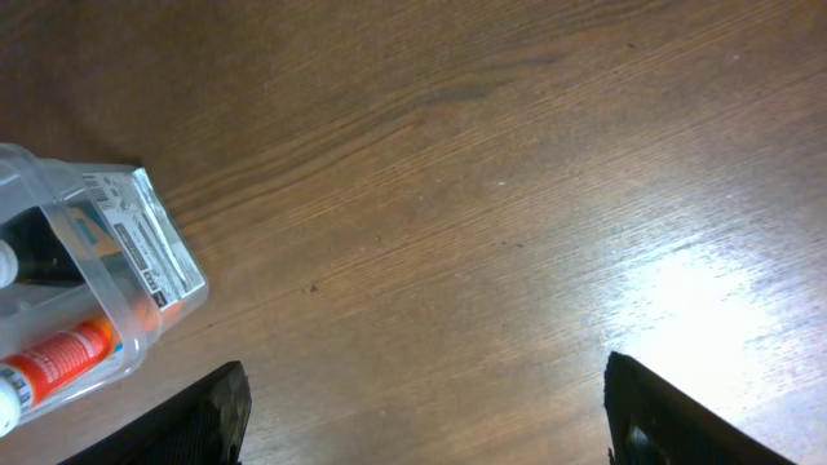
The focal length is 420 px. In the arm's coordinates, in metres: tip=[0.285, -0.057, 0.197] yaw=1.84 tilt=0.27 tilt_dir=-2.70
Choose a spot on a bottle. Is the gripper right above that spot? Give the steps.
Bottle: at (35, 260)
Going straight down, the gripper lands at: (425, 232)
Gap right in the picture ≈ -0.217 m
Gap up in the picture ≈ -0.005 m
Picture right, in the arm's axes = (cos(yaw), sin(yaw)) = (cos(1.84), sin(1.84)) = (-0.266, 0.964)
Picture up, in the arm's axes = (-sin(yaw), cos(yaw)) = (-0.964, -0.266)
Move = gap right × picture right + gap up × picture up = -0.217 × (-0.266, 0.964) + (-0.005) × (-0.964, -0.266) = (0.063, -0.208) m
Target = tip + move = (0.285, -0.057) + (0.063, -0.208) = (0.348, -0.265) m
Length of the move = √(0.063² + (-0.208)²) = 0.217 m
Lined up (within 0.02 m)? 0.217 ≥ 0.02, so no
